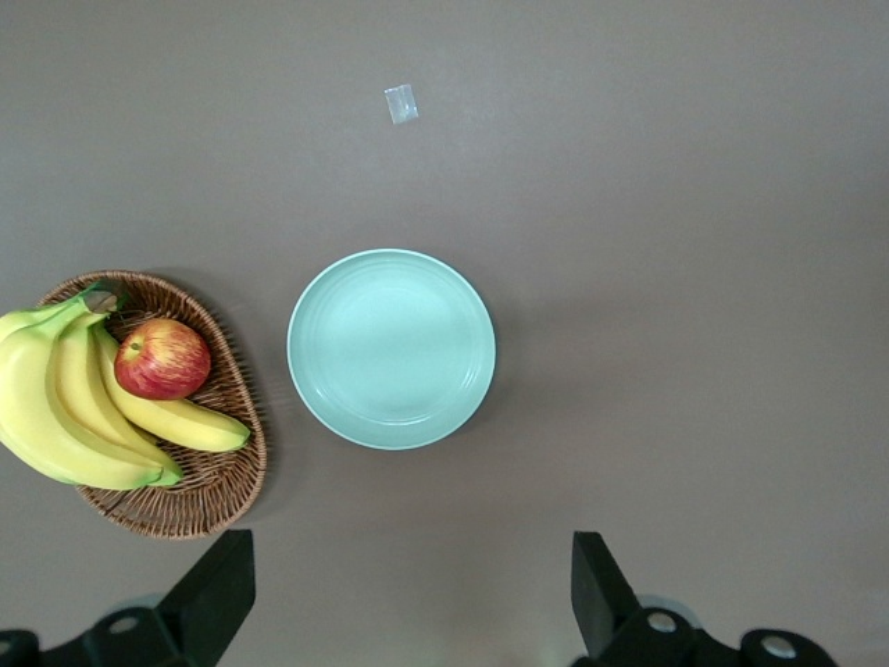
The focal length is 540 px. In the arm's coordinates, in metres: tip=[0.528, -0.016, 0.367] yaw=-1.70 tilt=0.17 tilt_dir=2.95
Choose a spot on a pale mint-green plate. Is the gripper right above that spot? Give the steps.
Pale mint-green plate: pixel (391, 336)
Where the gripper would land: (441, 306)
Error right in the picture ≈ -0.050 m
Error up in the picture ≈ -0.029 m
Picture right, in the arm's axes = (cos(yaw), sin(yaw)) = (cos(-1.70), sin(-1.70)) = (-0.129, -0.992)
Picture up, in the arm's axes = (-sin(yaw), cos(yaw)) = (0.992, -0.129)
Move = error right · picture right + error up · picture up = -0.050 · (-0.129, -0.992) + (-0.029) · (0.992, -0.129) = (-0.022, 0.053) m
Goal = tip + move = (0.528, -0.016) + (-0.022, 0.053) = (0.506, 0.037) m
Distance to move = √((-0.022)² + 0.053²) = 0.057 m
Lined up (within 0.02 m)? 0.057 ≥ 0.02, so no
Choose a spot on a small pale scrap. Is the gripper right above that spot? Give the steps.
Small pale scrap: pixel (403, 104)
Where the gripper would land: (441, 306)
Error right in the picture ≈ -0.030 m
Error up in the picture ≈ 0.183 m
Picture right, in the arm's axes = (cos(yaw), sin(yaw)) = (cos(-1.70), sin(-1.70)) = (-0.129, -0.992)
Picture up, in the arm's axes = (-sin(yaw), cos(yaw)) = (0.992, -0.129)
Move = error right · picture right + error up · picture up = -0.030 · (-0.129, -0.992) + 0.183 · (0.992, -0.129) = (0.185, 0.006) m
Goal = tip + move = (0.528, -0.016) + (0.185, 0.006) = (0.713, -0.010) m
Distance to move = √(0.185² + 0.006²) = 0.185 m
Lined up (within 0.02 m)? 0.185 ≥ 0.02, so no
